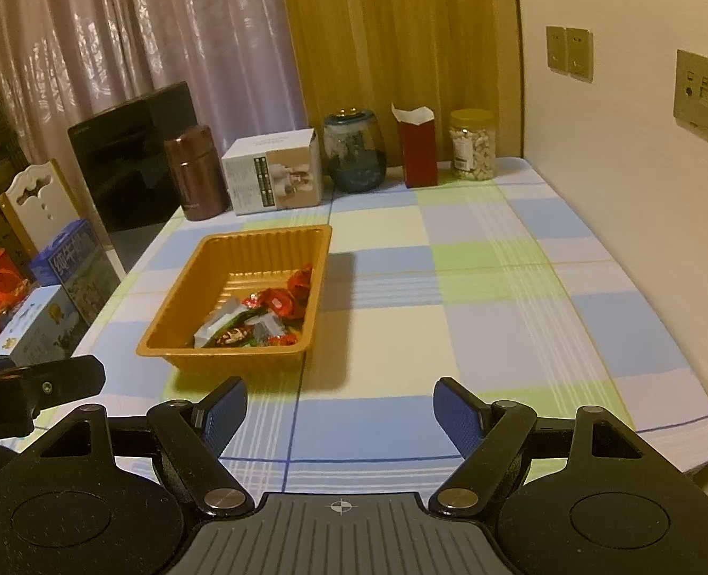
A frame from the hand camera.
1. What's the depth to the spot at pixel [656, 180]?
Close to 0.395 m.
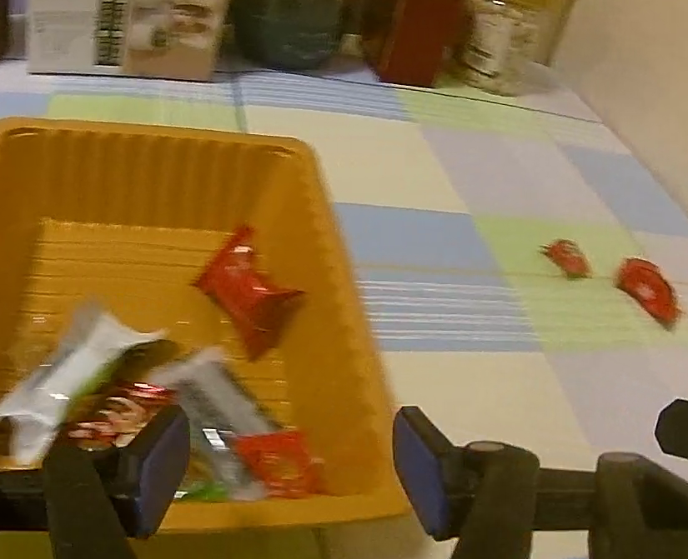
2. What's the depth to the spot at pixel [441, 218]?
Close to 0.493 m.
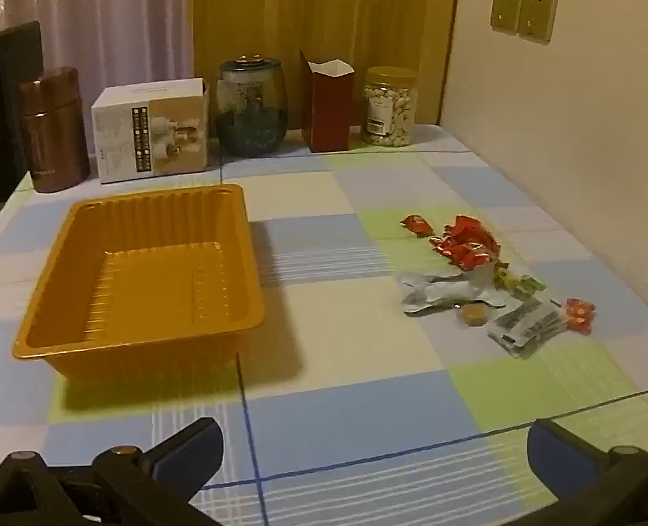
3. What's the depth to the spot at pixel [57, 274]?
Close to 0.412 m.
